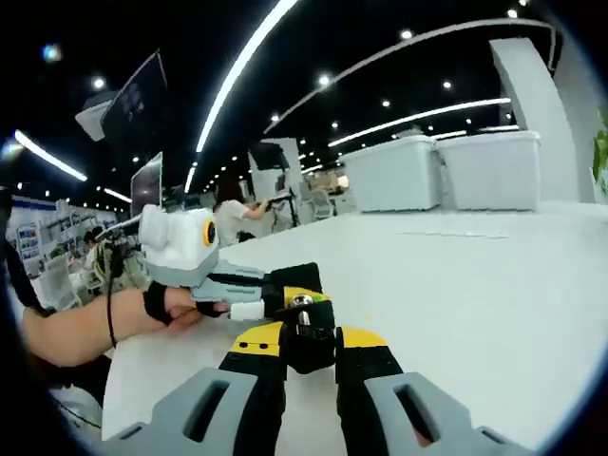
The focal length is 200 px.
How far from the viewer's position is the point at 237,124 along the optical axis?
3.696 meters

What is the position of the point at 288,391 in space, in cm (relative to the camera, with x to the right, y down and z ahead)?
(-1.7, 11.2, 10.3)

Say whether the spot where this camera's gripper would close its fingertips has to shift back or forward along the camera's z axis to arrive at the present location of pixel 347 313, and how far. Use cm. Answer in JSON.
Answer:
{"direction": "forward", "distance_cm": 6.6}

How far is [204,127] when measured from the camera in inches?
111.93

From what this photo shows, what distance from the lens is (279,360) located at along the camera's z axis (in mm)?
70

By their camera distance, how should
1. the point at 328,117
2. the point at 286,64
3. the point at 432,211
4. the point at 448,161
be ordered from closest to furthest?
the point at 448,161 < the point at 432,211 < the point at 286,64 < the point at 328,117

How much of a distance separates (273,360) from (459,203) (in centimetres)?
75.4

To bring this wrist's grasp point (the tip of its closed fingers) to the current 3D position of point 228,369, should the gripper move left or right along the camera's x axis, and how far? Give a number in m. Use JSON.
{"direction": "left", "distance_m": 0.044}

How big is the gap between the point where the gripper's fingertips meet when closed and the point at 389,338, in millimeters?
67

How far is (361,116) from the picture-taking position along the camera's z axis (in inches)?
173.74

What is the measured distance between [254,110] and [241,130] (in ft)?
2.445

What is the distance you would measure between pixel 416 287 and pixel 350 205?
297.6cm

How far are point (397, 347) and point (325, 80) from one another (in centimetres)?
367.4

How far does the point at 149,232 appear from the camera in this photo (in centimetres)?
12.6

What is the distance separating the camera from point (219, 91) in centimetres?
197.8

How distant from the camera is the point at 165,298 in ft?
0.476

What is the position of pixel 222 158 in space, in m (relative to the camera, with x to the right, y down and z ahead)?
(-2.362, -1.850, 4.652)

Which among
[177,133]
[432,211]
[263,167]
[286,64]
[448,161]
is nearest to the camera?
[448,161]

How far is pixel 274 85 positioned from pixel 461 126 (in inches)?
180.16

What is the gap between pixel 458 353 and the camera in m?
0.098

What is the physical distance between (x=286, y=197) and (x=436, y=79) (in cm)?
402.6

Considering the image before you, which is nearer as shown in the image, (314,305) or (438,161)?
(314,305)

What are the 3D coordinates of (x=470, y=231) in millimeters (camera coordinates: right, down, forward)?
(356, 6, 349)

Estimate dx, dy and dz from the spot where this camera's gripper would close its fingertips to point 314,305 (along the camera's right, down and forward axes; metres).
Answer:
(-0.010, 0.005, 0.021)

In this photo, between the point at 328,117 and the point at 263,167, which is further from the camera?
the point at 328,117

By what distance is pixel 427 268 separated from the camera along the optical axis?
25.1 cm

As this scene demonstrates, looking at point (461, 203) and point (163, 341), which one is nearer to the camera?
point (163, 341)
